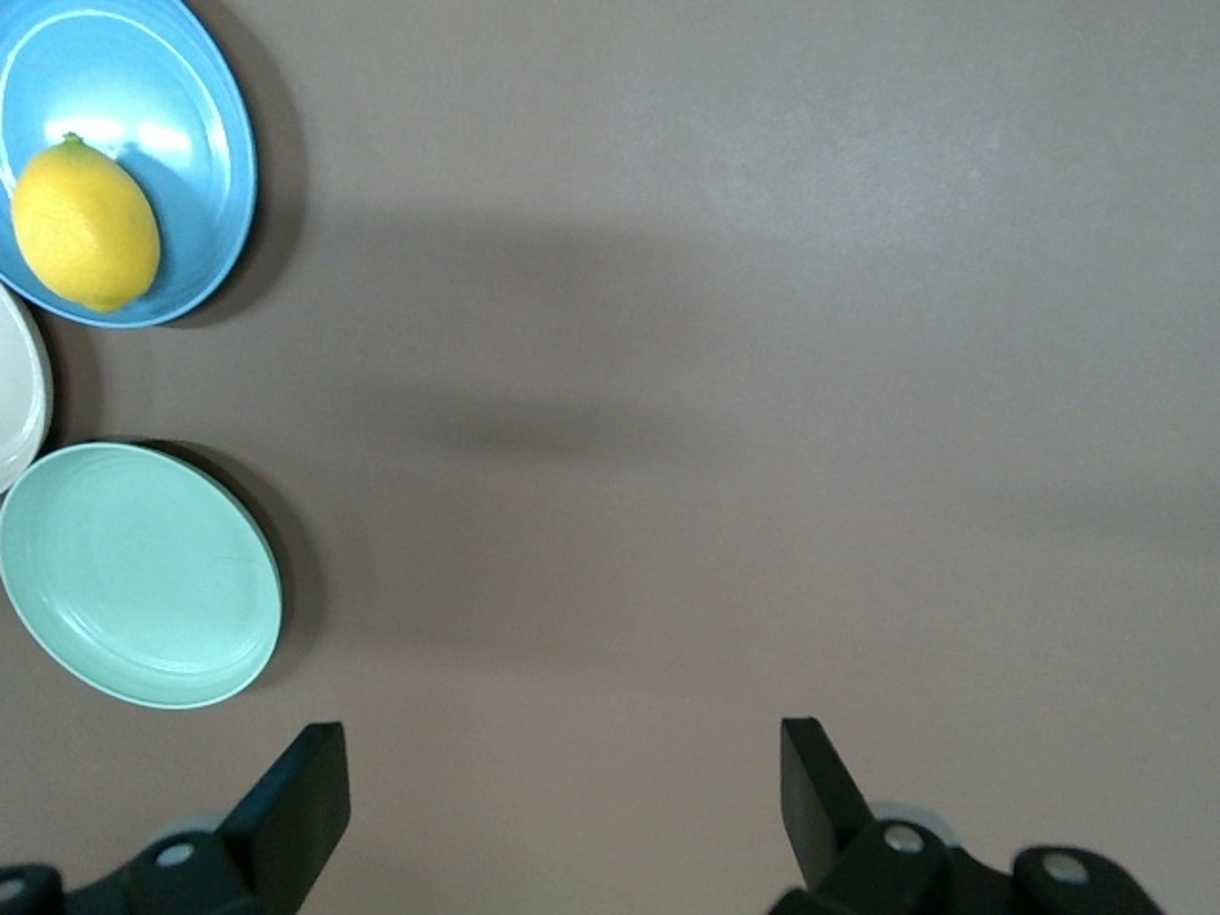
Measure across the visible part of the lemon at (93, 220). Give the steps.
True size: about 7.2 cm
Edge pixels: (37, 277), (134, 180)
Size in pixels = sqrt((134 - 37)^2 + (277 - 180)^2) = 137 px
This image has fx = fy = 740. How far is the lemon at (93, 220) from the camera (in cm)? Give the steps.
Distance = focal length * true size / size in pixels = 740 * 7.2 / 137 = 38.9 cm
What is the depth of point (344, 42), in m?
0.394
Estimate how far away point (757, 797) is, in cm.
52.7
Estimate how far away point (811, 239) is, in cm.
40.2
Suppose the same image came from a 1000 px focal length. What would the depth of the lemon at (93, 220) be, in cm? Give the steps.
Distance = focal length * true size / size in pixels = 1000 * 7.2 / 137 = 52.6 cm
